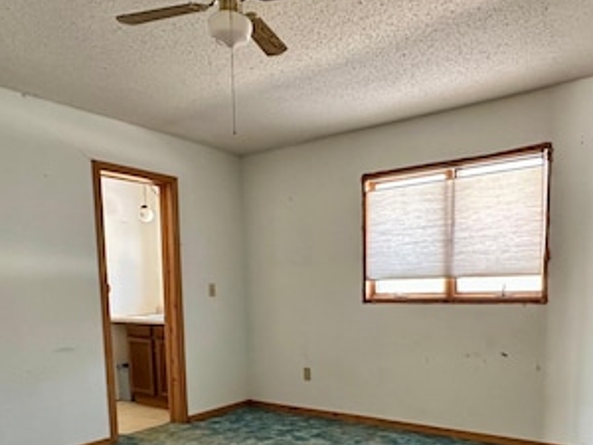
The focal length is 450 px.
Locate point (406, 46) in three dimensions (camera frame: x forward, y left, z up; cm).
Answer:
(249, -61, 92)

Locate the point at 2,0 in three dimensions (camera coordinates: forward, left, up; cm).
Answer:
(218, 126, 94)

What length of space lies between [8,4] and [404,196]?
2.68m

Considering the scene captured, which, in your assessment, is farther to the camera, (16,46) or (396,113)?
(396,113)

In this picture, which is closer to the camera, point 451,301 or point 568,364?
point 568,364

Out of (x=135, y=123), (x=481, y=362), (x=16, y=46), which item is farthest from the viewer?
(x=135, y=123)

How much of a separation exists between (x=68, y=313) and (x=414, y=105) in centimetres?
291

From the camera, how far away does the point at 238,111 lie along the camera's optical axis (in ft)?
11.4

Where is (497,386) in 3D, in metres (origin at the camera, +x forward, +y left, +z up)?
(3.04, -1.46, -1.19)

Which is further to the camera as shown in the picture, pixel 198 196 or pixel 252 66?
pixel 198 196

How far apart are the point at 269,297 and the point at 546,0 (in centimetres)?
320

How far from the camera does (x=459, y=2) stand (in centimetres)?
210

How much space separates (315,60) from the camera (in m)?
2.66

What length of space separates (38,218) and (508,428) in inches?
141

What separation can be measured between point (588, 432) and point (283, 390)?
2.54 m

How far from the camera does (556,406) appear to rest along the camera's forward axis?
2.78 m

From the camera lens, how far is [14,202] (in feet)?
10.3

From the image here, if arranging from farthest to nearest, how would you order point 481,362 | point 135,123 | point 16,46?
point 135,123, point 481,362, point 16,46

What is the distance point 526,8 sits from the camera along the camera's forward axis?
2.13 metres

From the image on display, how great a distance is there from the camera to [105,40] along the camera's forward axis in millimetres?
2485

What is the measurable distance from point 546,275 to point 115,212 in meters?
4.68

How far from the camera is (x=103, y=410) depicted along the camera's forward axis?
337 cm

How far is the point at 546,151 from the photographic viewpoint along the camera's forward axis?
9.72 ft
